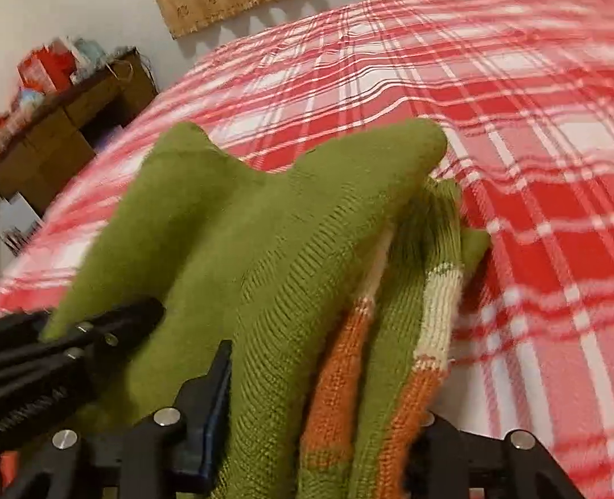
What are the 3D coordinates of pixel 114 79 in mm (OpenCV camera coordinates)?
(-1131, -1034, 1675)

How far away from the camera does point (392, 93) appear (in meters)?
0.29

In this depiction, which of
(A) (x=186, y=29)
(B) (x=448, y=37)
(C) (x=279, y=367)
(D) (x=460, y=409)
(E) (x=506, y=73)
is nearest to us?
(C) (x=279, y=367)

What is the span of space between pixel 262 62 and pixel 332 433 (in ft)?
2.19

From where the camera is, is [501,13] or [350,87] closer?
[350,87]

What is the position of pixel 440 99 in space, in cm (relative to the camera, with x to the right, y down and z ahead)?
(11.6, -13.0, 26.7)

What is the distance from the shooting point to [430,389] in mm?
82

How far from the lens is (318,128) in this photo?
294 mm

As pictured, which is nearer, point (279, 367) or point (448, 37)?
point (279, 367)

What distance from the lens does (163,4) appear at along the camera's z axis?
1.60 metres

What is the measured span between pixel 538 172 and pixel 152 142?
0.48 metres

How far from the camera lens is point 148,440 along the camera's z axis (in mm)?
68

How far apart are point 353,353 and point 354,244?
0.03m

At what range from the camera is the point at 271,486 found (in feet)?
0.23

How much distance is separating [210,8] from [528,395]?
87.36 inches

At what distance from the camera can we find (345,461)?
7.7 centimetres

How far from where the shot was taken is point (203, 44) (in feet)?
6.06

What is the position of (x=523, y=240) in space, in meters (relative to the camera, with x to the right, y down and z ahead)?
(0.106, -0.005, 0.147)

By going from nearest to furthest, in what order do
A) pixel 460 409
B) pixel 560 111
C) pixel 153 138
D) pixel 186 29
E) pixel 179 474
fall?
pixel 179 474
pixel 460 409
pixel 560 111
pixel 153 138
pixel 186 29

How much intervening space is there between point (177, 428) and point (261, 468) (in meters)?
0.02

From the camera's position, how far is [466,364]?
0.12 meters

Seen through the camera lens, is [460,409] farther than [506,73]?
No

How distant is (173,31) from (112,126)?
707 mm
